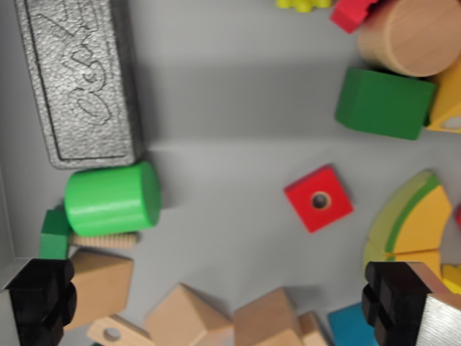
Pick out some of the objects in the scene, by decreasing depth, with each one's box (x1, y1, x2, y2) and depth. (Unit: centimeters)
blue block: [328, 303, 379, 346], 27.0 cm
wooden block: [298, 312, 328, 346], 26.7 cm
wooden block: [146, 285, 233, 346], 26.5 cm
wooden block: [65, 251, 133, 330], 25.7 cm
wooden block: [233, 288, 303, 346], 25.4 cm
red block with hole: [285, 165, 354, 233], 25.4 cm
yellow block: [362, 241, 442, 278], 25.3 cm
wooden block: [369, 171, 452, 254], 24.3 cm
dark green block: [40, 210, 72, 260], 23.0 cm
green cylinder: [65, 162, 161, 236], 21.0 cm
dark green block: [336, 68, 436, 140], 20.5 cm
yellow block: [427, 57, 461, 133], 20.1 cm
silver metal bar: [16, 0, 142, 169], 19.8 cm
wooden block: [359, 0, 461, 77], 18.4 cm

